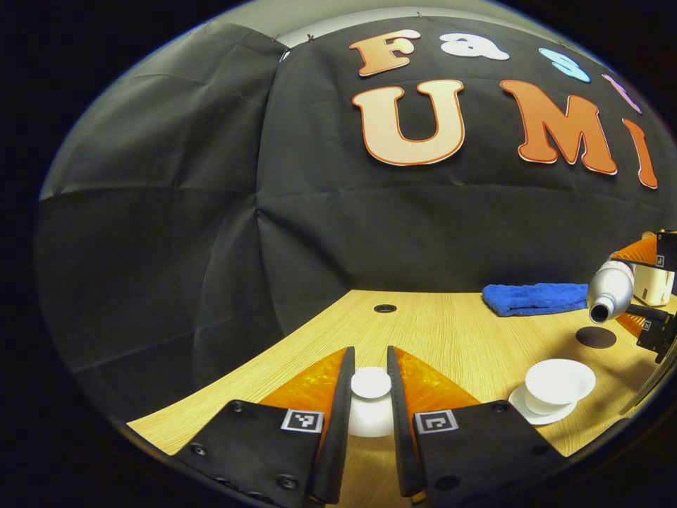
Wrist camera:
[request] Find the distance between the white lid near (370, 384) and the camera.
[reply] Around 0.095 metres.
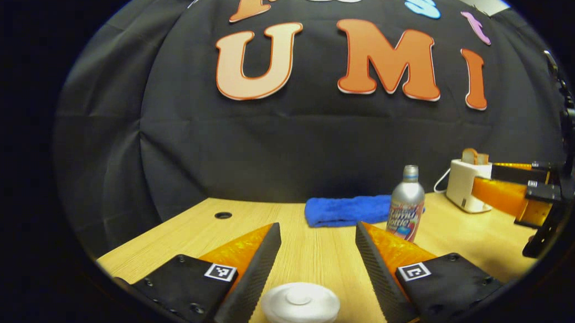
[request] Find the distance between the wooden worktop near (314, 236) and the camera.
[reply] Around 0.396 metres.
